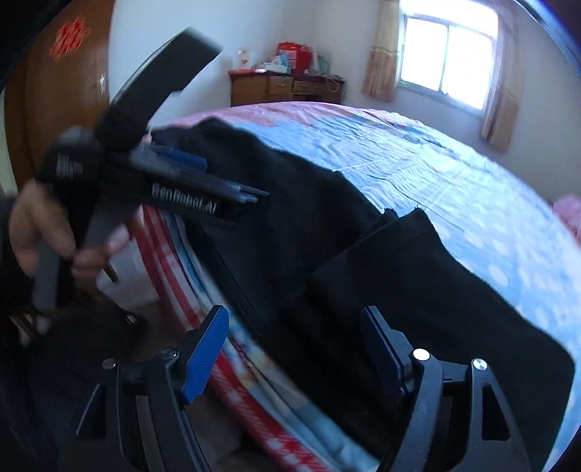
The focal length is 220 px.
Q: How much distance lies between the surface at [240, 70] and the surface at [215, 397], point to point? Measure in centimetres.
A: 226.3 centimetres.
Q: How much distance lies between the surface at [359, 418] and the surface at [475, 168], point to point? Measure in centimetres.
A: 78.9 centimetres.
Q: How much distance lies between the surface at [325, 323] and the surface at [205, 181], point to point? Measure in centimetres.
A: 10.3 centimetres.
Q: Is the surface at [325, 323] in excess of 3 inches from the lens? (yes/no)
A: Yes.
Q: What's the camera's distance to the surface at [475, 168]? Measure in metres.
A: 0.513 metres.
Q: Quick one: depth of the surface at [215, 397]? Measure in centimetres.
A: 10.7 centimetres.
